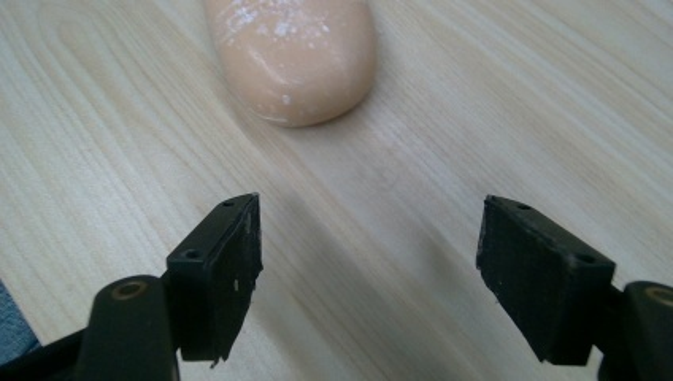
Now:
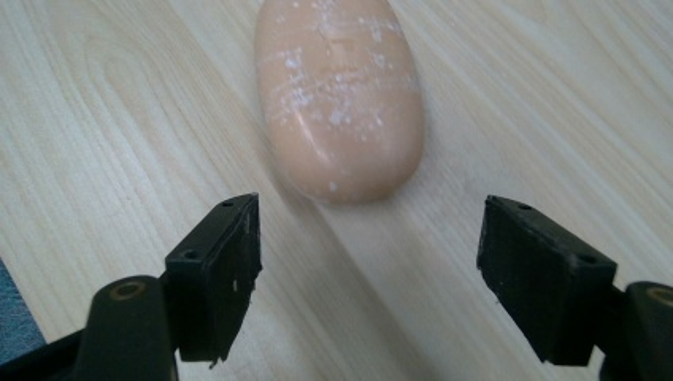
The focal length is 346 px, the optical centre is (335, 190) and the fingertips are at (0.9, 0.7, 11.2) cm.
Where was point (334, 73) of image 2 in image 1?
out of view
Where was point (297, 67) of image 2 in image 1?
out of view
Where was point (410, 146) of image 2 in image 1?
[360, 51]
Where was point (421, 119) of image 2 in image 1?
[371, 29]
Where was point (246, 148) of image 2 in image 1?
[205, 89]
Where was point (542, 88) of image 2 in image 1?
out of view
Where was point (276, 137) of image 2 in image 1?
[226, 60]
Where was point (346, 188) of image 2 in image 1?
[300, 99]
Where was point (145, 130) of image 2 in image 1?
[103, 86]
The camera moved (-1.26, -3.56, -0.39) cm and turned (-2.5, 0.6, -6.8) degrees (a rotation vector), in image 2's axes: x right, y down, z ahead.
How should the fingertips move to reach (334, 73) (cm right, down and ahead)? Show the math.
Match in image 1: out of view, so can't triangulate
Estimated depth: about 11.7 cm
Right of the camera = (x - centre x) * depth / focal length = (334 - 335) * 11.7 / 346 = 0.0 cm
Down from the camera = (y - centre y) * depth / focal length = (73 - 190) * 11.7 / 346 = -4.0 cm
From the fingertips = (right, down, depth) - fingertips = (0.0, -4.0, 11.7) - (0.9, 0.7, 11.2) = (-0.9, -4.7, 0.5) cm
Between the fingers? no
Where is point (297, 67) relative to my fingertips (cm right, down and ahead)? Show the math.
Match in image 1: out of view, so can't triangulate
Estimated depth: about 11.8 cm
Right of the camera = (x - centre x) * depth / focal length = (297 - 335) * 11.8 / 346 = -1.3 cm
Down from the camera = (y - centre y) * depth / focal length = (67 - 190) * 11.8 / 346 = -4.2 cm
From the fingertips = (right, down, depth) - fingertips = (-1.3, -4.2, 11.8) - (0.9, 0.7, 11.2) = (-2.2, -4.9, 0.6) cm
Between the fingers? no
